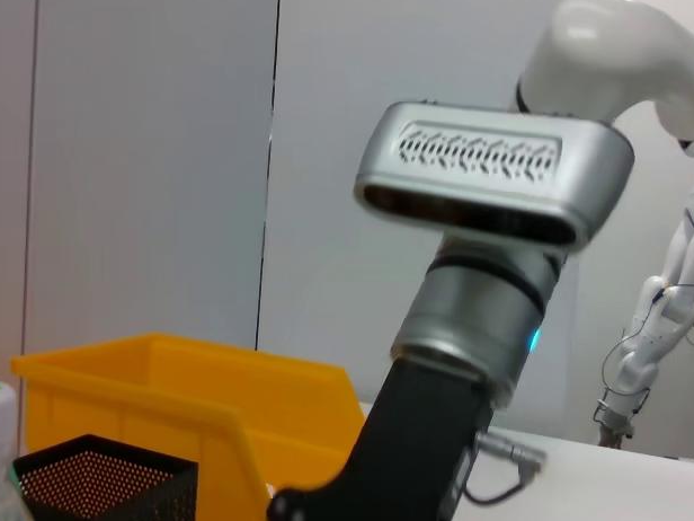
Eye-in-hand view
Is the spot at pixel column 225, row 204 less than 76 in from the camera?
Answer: Yes.
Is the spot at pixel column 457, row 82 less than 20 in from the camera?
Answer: No.
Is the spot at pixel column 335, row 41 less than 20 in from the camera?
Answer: No.
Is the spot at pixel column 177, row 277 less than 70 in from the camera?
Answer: Yes.
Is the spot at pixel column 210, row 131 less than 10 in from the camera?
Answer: No.
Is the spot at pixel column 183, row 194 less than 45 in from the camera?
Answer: Yes.
